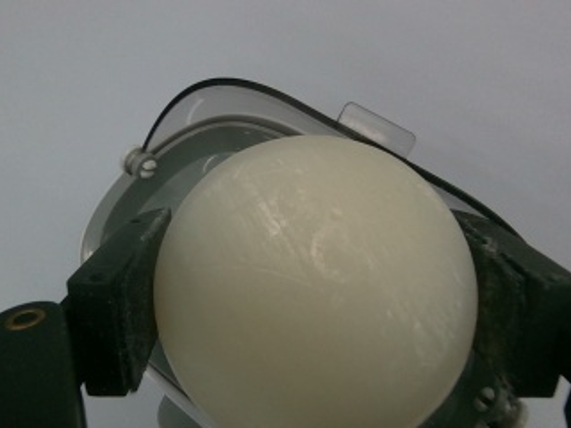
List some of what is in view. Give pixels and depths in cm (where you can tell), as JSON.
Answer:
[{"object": "cream ball", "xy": [314, 286], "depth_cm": 7.1}, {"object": "clear round dish", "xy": [190, 152]}]

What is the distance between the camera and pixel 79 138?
189 millimetres

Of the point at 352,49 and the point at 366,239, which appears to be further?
the point at 352,49

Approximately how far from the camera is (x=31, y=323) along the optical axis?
62 mm

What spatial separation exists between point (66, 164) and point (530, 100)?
21.3cm

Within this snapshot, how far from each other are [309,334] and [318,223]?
0.02 metres

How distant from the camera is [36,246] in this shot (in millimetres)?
175

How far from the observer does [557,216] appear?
15.3 cm

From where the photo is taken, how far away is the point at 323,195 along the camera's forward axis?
75 millimetres

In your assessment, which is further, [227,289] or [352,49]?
[352,49]

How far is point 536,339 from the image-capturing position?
0.227 feet

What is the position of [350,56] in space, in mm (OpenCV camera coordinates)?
(31, -74, 183)

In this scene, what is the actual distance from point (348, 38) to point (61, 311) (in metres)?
0.17

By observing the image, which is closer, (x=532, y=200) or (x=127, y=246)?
(x=127, y=246)

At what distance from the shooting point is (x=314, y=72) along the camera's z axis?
0.18m

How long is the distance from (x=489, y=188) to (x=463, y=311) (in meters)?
0.10

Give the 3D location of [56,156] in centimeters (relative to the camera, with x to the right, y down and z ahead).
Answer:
(-11.4, -2.9, 18.8)

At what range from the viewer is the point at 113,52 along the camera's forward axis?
20.2cm
